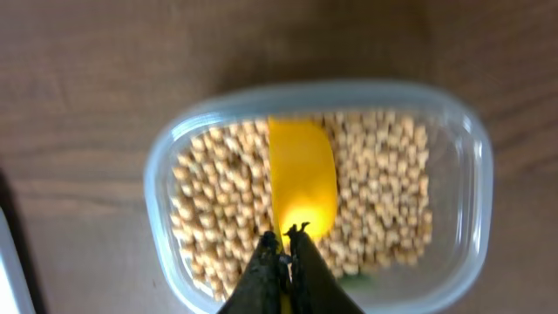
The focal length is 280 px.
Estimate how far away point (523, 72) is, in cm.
18.2
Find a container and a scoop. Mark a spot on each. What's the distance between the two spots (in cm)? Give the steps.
Container: pixel (419, 289), depth ≈ 14.7 cm
Scoop: pixel (301, 155), depth ≈ 13.1 cm
Difference across the image ≈ 9.4 cm
Depth difference = 14.7 − 13.1 = 1.6 cm
Distance = √(difference across the image² + depth difference²) = √(9.4² + 1.6²) = 9.5 cm
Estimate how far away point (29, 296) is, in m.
0.227
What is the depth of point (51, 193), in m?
0.213
